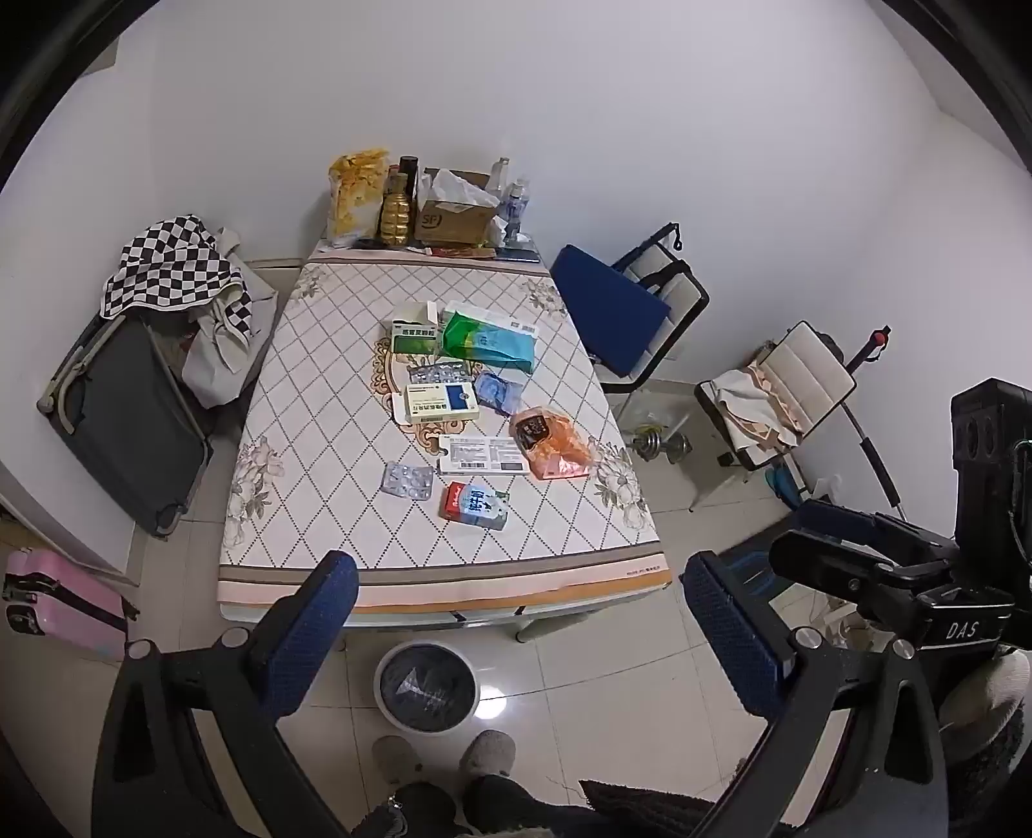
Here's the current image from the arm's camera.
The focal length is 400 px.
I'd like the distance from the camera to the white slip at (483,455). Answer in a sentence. It's roughly 19.7 inches from the lens.
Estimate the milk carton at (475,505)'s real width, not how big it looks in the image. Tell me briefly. About 1.9 inches, judging by the image.
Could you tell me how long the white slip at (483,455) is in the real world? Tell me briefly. close to 4.1 inches
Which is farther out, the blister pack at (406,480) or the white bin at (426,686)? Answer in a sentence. The white bin lies farther out.
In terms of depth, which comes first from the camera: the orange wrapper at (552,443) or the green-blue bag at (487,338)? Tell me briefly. Closer: the orange wrapper
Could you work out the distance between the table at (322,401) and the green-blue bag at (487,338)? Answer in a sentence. It's about 10.8 inches.
